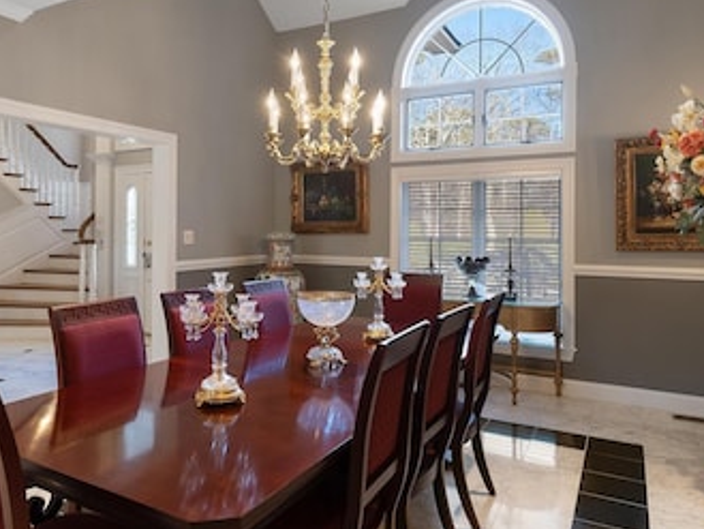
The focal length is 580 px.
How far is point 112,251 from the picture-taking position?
20.2 ft

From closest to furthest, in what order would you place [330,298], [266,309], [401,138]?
[330,298], [266,309], [401,138]

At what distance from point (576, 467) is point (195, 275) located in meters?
3.12

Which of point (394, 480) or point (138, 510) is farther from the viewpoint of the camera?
point (394, 480)

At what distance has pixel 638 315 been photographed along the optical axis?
449 centimetres

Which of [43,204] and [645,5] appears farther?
[43,204]

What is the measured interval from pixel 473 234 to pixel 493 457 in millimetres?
2067

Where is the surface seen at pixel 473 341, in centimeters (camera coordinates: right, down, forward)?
(51, 32, 259)

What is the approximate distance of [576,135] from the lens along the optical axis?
180 inches

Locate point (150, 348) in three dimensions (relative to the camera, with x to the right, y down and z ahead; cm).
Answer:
(-176, 71, 487)

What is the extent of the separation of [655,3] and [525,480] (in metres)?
3.46

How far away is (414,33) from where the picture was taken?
5.04 metres

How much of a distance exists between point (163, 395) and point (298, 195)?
152 inches

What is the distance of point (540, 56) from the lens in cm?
472

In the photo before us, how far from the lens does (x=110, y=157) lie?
607cm

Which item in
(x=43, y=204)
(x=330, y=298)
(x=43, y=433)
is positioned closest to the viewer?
(x=43, y=433)

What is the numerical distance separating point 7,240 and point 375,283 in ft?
20.3

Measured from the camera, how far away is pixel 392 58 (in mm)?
5131

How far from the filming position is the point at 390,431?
5.81 ft

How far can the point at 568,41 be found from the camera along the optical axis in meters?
4.56

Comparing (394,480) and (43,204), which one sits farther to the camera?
(43,204)

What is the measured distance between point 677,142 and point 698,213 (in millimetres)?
370

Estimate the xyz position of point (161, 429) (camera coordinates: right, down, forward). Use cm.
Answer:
(-55, 47, 162)
